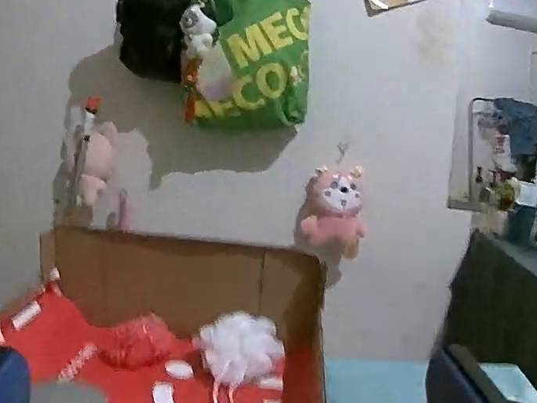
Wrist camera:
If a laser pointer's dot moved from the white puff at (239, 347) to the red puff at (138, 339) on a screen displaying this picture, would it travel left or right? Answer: left
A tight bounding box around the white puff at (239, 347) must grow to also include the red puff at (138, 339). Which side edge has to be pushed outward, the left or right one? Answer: left
